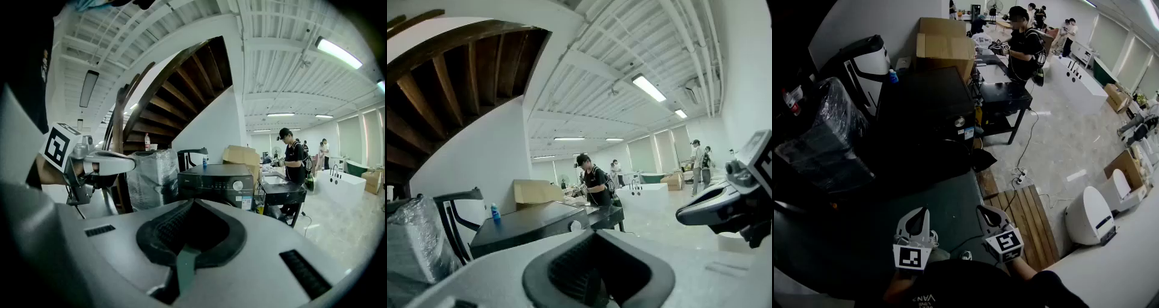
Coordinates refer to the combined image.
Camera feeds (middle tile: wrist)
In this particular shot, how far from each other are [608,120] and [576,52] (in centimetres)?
292.0

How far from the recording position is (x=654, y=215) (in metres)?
2.463

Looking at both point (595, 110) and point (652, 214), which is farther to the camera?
point (595, 110)

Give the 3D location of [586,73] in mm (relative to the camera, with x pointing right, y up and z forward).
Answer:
(96, 1406, 2051)

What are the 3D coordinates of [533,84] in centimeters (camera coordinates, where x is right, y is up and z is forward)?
(-69.2, 103.7, 174.3)

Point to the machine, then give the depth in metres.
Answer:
(536, 220), 0.619 metres

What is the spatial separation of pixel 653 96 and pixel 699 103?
2.304 m

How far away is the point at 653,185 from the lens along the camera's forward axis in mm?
3141

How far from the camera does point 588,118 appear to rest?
3.861 metres

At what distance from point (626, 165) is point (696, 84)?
372.8 cm

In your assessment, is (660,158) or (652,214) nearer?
(652,214)

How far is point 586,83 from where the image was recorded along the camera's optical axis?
2.336m

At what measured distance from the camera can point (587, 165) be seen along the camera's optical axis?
76.97 inches

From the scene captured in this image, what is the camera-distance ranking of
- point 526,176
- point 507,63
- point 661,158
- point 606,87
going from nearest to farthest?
point 507,63 → point 526,176 → point 606,87 → point 661,158

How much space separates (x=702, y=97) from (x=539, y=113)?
14.258 feet

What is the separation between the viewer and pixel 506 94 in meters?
1.840

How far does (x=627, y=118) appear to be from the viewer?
4.277m

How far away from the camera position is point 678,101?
309.3 cm
